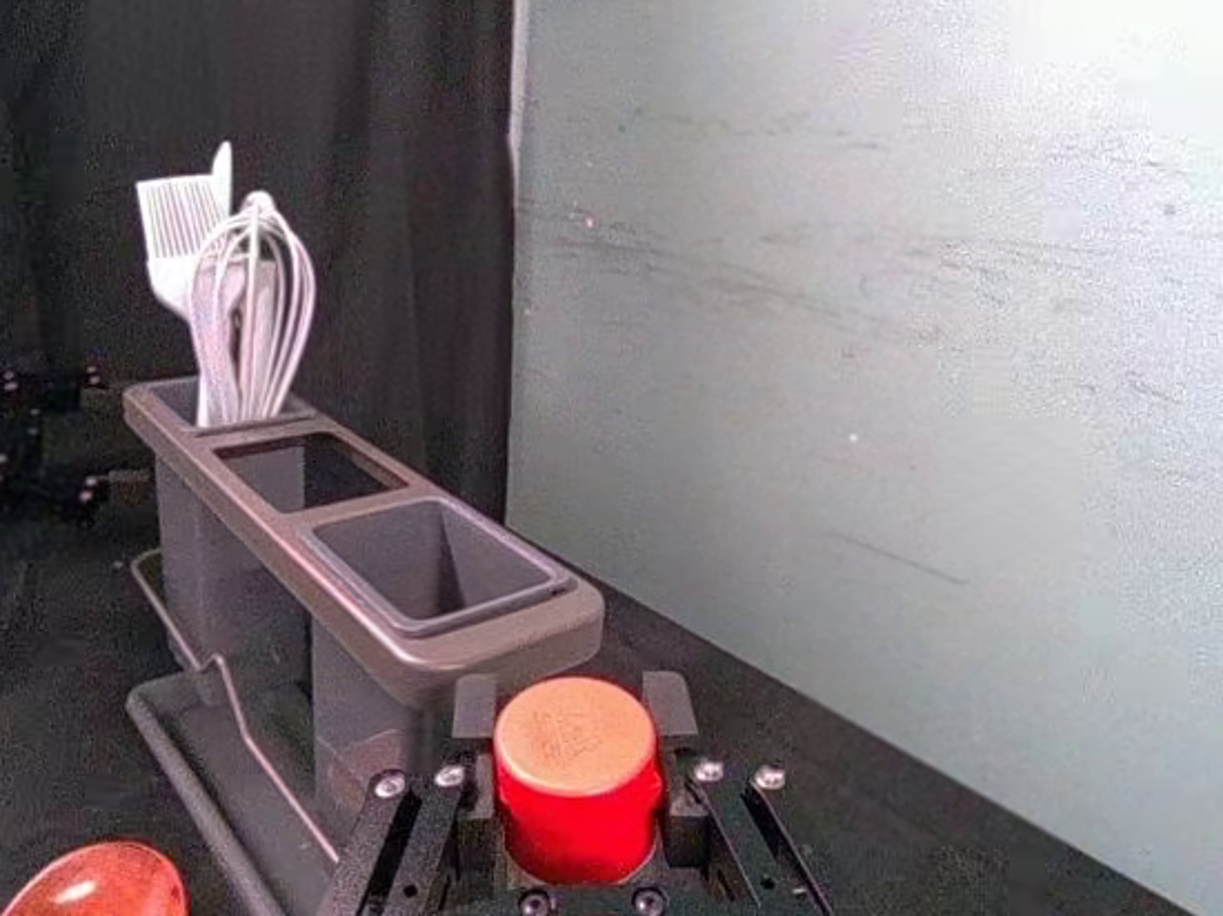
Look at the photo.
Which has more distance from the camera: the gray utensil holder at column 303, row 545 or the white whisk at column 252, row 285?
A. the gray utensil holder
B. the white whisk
B. the white whisk

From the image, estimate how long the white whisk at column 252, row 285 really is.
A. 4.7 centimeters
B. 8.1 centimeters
B. 8.1 centimeters

